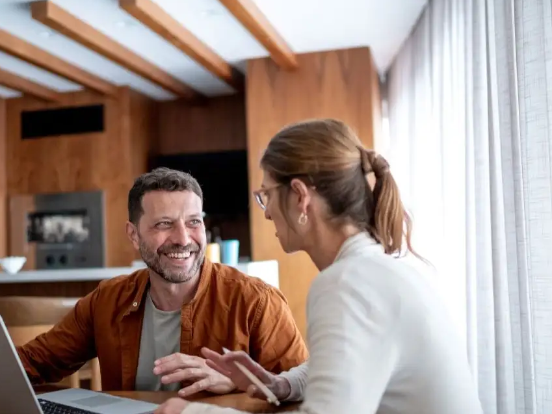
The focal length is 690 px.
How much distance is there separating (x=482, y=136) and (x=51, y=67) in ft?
11.1

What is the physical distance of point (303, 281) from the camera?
5292 millimetres

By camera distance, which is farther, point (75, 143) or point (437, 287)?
point (75, 143)

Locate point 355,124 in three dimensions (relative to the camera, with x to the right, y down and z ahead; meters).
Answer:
(0.60, -0.63, 5.35)

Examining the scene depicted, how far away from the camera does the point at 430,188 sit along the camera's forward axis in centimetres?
440

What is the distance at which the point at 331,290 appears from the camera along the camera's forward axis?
1.08 meters

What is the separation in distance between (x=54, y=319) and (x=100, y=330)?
1.38m

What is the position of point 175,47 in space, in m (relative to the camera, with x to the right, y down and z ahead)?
(-0.71, -1.12, 4.85)

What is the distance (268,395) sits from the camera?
129cm

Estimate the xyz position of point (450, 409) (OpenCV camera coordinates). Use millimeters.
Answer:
(276, 322, 1123)

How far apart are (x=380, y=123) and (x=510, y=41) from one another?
11.3 ft

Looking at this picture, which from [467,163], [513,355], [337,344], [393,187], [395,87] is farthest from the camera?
[395,87]

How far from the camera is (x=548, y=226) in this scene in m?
2.08

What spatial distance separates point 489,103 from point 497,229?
48cm

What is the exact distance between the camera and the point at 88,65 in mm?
5346

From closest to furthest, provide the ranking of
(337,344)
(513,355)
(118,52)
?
(337,344), (513,355), (118,52)

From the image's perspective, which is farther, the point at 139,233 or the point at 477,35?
the point at 477,35

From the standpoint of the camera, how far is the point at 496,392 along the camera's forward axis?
8.89ft

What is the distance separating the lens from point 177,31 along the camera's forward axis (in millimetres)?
4412

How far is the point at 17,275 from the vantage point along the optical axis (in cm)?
411

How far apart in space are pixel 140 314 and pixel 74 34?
9.37 ft

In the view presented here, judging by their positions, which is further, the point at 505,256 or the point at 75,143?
the point at 75,143

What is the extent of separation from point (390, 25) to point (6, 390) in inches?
163
